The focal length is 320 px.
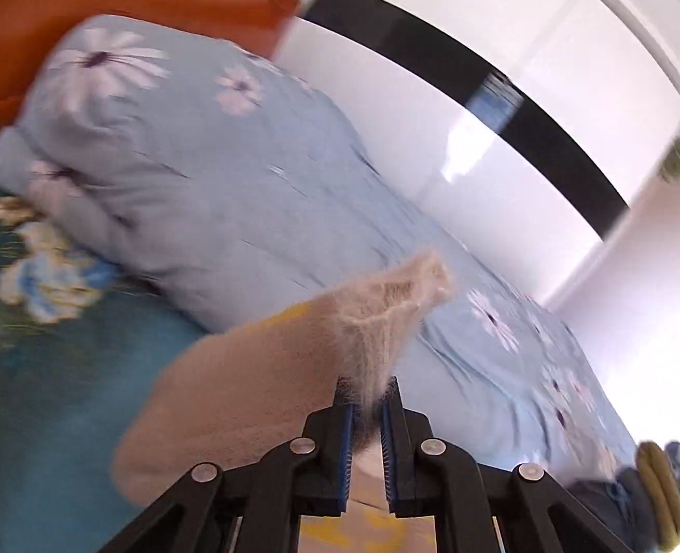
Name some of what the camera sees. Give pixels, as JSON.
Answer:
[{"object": "bedspread", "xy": [46, 402]}]

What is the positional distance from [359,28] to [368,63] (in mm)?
205

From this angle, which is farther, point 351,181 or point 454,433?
point 351,181

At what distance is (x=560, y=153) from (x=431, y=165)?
0.681 meters

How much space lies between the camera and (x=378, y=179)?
1.175 meters

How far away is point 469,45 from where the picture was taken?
1.112 metres

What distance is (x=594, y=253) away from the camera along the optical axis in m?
1.360

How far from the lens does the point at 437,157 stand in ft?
4.529

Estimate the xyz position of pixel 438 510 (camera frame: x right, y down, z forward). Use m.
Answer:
(0.021, 0.051, 0.054)

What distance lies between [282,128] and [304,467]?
786 millimetres

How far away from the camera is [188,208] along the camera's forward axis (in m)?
0.349

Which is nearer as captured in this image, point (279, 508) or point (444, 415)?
point (279, 508)

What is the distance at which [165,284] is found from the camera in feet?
1.027

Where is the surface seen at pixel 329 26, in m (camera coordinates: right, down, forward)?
(-0.076, -1.233, 1.215)

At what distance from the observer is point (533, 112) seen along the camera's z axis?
1.171 meters

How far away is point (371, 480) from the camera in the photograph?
28.1 centimetres

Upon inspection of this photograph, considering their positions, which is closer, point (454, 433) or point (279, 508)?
point (279, 508)

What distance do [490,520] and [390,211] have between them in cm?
99.9
